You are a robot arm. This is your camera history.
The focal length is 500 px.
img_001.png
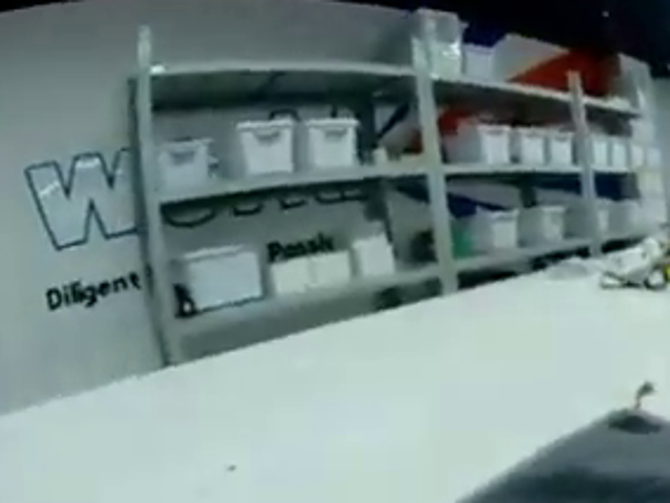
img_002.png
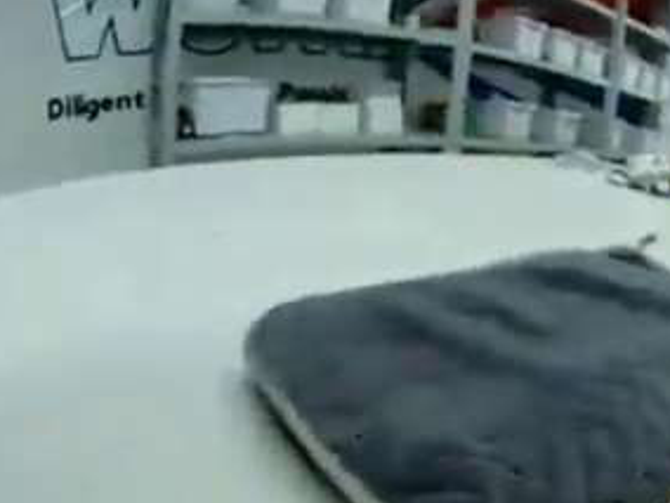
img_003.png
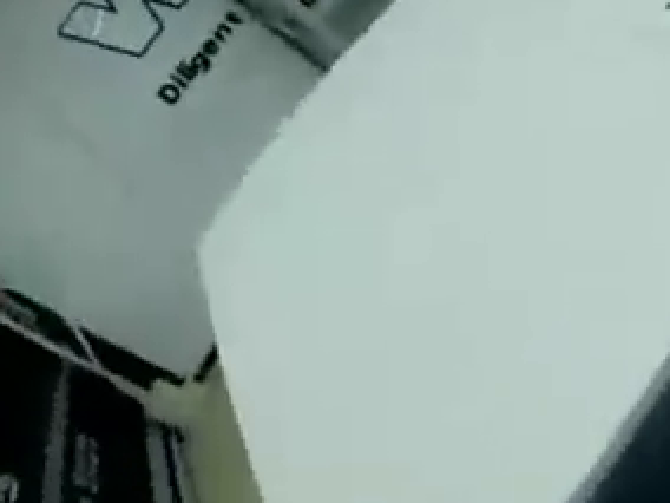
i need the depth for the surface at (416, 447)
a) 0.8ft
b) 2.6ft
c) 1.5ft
a) 0.8ft
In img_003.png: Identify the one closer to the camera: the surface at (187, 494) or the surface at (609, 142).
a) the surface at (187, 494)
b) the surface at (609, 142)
b) the surface at (609, 142)
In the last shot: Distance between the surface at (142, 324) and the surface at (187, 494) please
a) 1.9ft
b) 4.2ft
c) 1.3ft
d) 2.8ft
d) 2.8ft
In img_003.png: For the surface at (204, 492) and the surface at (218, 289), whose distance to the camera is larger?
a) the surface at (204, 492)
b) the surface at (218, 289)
a) the surface at (204, 492)
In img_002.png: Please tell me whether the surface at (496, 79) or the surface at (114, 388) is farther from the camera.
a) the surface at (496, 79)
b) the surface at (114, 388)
a) the surface at (496, 79)
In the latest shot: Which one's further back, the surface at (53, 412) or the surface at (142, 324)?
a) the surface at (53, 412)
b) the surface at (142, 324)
b) the surface at (142, 324)
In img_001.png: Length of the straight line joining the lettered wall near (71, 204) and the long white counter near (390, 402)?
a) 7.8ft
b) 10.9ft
a) 7.8ft
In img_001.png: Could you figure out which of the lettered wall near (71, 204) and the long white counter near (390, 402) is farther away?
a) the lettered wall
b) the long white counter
a) the lettered wall
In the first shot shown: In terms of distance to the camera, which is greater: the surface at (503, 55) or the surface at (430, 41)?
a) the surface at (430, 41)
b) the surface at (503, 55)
b) the surface at (503, 55)
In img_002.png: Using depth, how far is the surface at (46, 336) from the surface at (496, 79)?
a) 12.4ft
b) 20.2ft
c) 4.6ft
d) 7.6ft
a) 12.4ft
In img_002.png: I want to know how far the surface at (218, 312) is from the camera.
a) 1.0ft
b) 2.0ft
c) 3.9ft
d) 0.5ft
a) 1.0ft
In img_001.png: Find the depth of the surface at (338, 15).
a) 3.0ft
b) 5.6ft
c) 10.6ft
c) 10.6ft
